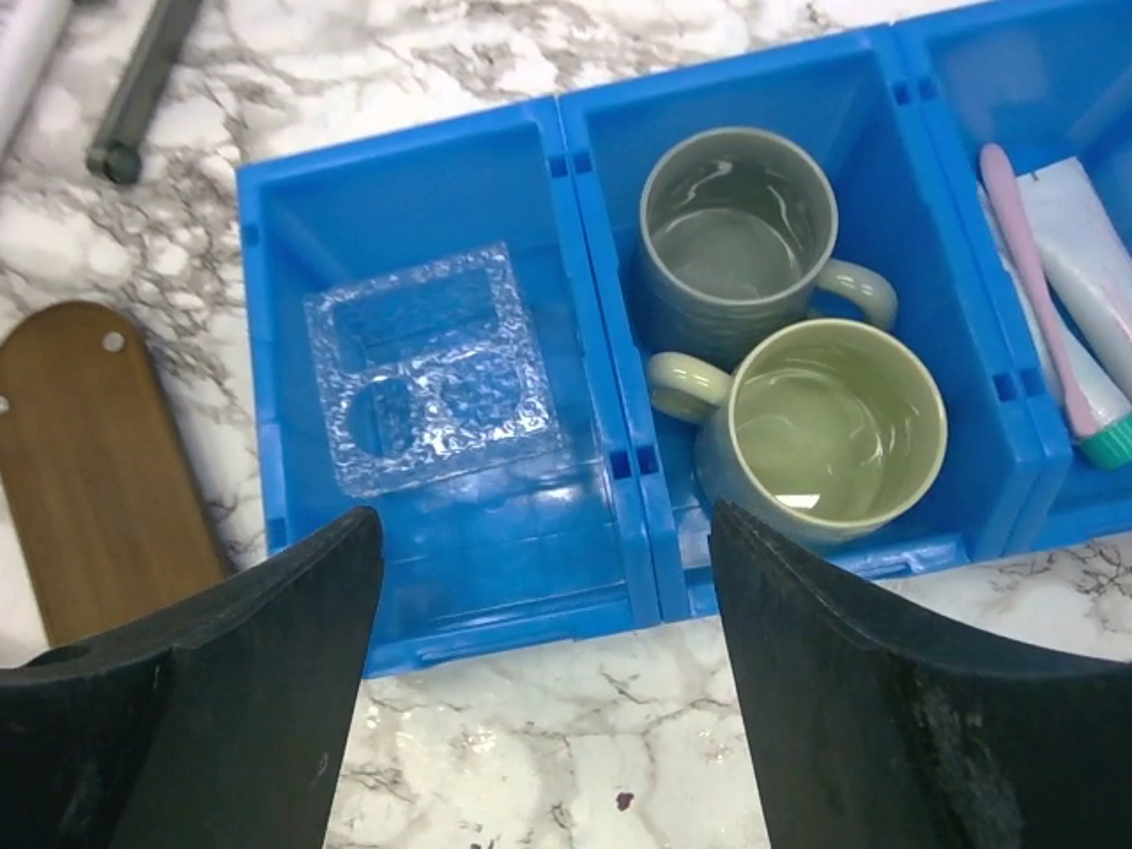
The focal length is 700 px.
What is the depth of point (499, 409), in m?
0.313
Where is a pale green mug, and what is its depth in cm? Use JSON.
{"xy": [823, 434], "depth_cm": 36.7}
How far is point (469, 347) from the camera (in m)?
0.321
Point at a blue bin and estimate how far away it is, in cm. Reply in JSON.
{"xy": [524, 552], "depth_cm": 38.0}
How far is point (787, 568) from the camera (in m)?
0.101
